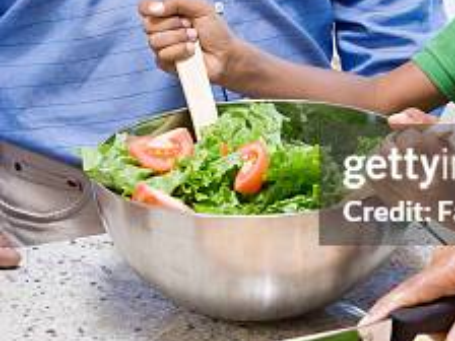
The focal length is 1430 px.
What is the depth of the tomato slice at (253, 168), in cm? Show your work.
Edge pixels: (259, 141), (246, 197)
Actual size: about 5.0 cm
Apparent size = sqrt((259 - 246)^2 + (197 - 141)^2) = 57 px
Depth = focal length * actual size / apparent size = 1430 * 5.0 / 57 = 125.4 cm
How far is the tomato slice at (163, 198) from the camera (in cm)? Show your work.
Edge pixels: (134, 190), (188, 208)
Actual size: about 4.8 cm
Apparent size = sqrt((188 - 134)^2 + (208 - 190)^2) = 57 px
Depth = focal length * actual size / apparent size = 1430 * 4.8 / 57 = 120.4 cm
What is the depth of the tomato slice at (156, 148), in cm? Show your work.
Edge pixels: (128, 156), (194, 143)
Actual size: about 6.1 cm
Apparent size = sqrt((194 - 128)^2 + (156 - 143)^2) = 67 px
Depth = focal length * actual size / apparent size = 1430 * 6.1 / 67 = 130.2 cm
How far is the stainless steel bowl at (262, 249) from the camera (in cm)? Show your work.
Edge pixels: (100, 215), (391, 251)
Actual size: about 24.3 cm
Apparent size = sqrt((391 - 100)^2 + (251 - 215)^2) = 293 px
Depth = focal length * actual size / apparent size = 1430 * 24.3 / 293 = 118.6 cm
